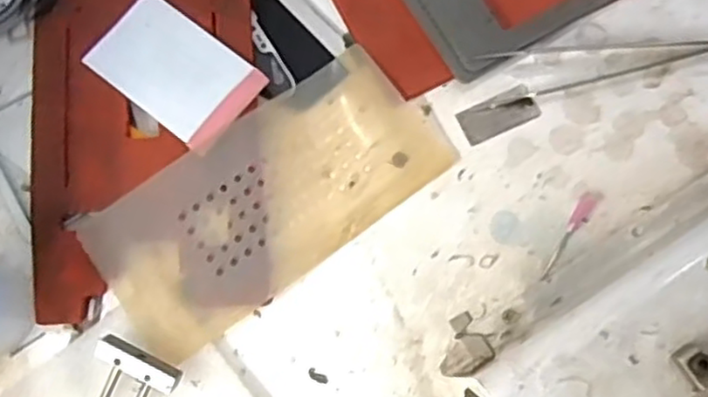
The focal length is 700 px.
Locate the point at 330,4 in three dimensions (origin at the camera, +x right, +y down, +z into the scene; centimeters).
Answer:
(-1.2, -10.0, 36.1)

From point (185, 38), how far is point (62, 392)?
17.5 cm

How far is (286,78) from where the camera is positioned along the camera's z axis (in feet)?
1.146

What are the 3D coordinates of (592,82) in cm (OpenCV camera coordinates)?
(12.0, -5.8, 35.5)

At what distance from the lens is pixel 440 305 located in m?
0.329

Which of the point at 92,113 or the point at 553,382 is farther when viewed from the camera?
the point at 92,113

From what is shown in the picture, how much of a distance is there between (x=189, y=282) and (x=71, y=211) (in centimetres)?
6.7

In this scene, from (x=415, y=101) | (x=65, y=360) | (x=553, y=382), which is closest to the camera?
(x=553, y=382)

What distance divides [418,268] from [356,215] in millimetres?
39

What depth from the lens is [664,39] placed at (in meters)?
0.363

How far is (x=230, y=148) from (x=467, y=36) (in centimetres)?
13.0

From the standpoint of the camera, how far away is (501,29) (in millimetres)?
351

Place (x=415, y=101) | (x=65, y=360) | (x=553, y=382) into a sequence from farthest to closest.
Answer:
(x=415, y=101), (x=65, y=360), (x=553, y=382)

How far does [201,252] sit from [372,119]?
106 mm

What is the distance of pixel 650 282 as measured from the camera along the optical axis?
252 millimetres

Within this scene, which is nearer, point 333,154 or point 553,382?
point 553,382

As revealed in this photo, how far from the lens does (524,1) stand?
35.8cm

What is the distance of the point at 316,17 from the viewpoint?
0.358m

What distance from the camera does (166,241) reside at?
12.72 inches

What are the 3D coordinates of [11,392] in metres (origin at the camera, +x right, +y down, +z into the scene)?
(-0.155, 0.088, 0.311)

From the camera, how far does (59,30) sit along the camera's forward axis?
34.3 centimetres

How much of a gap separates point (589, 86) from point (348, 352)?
0.178m

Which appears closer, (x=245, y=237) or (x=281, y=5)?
(x=245, y=237)
